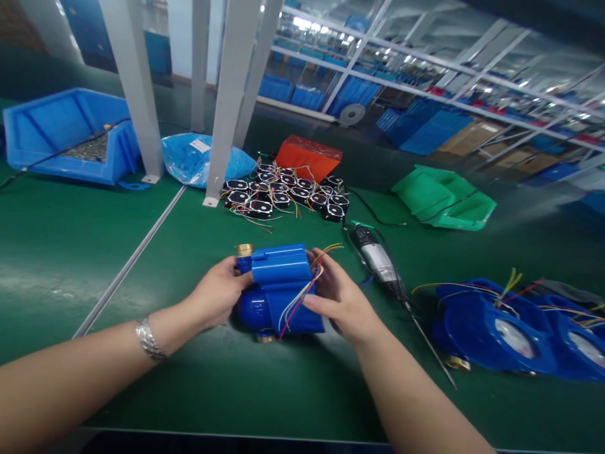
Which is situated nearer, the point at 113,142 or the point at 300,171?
the point at 113,142

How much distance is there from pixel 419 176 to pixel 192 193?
0.658 meters

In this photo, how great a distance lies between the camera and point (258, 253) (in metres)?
0.214

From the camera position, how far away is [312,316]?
221mm

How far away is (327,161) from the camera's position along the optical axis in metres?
0.555

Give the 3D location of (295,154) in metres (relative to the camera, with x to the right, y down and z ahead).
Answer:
(-0.021, -0.256, 0.542)

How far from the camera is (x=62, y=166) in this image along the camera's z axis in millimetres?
256

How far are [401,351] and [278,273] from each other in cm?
15.7

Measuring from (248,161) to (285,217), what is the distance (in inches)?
8.40

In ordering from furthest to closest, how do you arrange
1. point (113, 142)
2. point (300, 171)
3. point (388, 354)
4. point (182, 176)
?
point (300, 171), point (182, 176), point (113, 142), point (388, 354)

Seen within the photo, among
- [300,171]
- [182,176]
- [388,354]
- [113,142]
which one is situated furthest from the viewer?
[300,171]

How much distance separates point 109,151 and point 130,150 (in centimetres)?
6.7

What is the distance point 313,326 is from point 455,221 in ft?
1.968

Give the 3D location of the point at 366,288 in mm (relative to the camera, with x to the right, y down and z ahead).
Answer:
(115, 153, 414)

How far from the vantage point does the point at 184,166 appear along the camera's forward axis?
389 millimetres

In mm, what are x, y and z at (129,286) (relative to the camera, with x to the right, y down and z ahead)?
(-235, 110, 228)

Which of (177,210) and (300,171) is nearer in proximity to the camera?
(177,210)

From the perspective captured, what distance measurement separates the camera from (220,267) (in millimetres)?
234

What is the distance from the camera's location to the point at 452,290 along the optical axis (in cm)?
38.4

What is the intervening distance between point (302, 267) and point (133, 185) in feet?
1.330

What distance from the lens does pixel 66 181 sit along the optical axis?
29.2cm

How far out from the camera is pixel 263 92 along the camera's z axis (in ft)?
11.235
